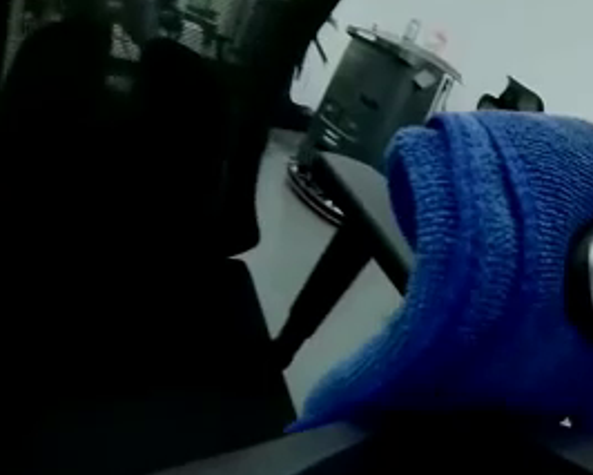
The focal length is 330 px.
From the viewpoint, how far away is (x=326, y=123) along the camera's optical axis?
6.158 feet

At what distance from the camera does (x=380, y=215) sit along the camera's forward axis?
0.29 meters

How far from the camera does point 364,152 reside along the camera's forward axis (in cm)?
172.8

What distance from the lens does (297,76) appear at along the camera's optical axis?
2848 mm

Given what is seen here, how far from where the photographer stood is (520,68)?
1.57 m

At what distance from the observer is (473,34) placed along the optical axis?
1.82m

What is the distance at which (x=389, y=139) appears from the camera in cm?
167.5

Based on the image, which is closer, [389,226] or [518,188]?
[518,188]

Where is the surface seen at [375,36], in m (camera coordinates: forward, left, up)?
(1.511, -0.323, 0.996)

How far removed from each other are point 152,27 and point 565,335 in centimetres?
53.9

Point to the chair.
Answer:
[146, 41]

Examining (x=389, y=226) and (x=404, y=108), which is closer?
(x=389, y=226)

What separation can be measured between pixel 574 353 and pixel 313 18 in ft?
1.75

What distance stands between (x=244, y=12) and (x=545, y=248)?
511 millimetres

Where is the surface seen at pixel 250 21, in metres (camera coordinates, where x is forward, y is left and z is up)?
(0.450, 0.082, 0.296)

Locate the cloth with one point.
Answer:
(493, 262)

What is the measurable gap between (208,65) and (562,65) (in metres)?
1.93

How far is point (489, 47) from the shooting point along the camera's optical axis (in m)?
1.73
